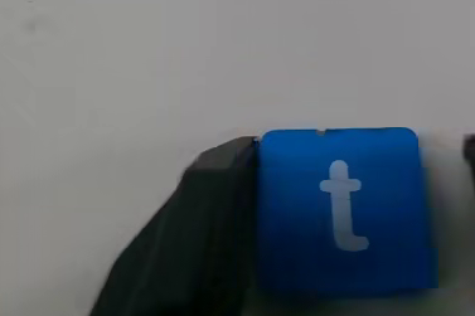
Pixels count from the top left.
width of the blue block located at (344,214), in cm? 3.1 centimetres
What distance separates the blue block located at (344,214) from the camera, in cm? 9.1 centimetres
